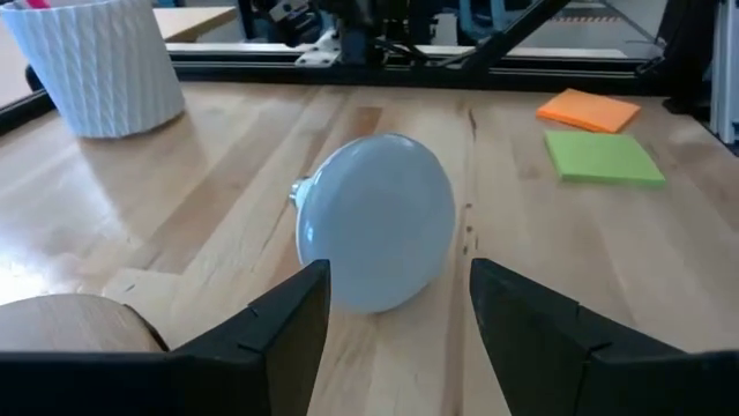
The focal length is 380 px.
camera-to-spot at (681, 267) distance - 0.221 metres
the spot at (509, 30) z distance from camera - 0.406 metres
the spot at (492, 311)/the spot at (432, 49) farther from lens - the spot at (432, 49)
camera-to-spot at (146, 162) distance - 0.347 metres
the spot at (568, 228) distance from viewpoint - 0.252 metres
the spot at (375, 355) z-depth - 0.186 metres
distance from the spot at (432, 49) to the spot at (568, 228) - 0.343 metres
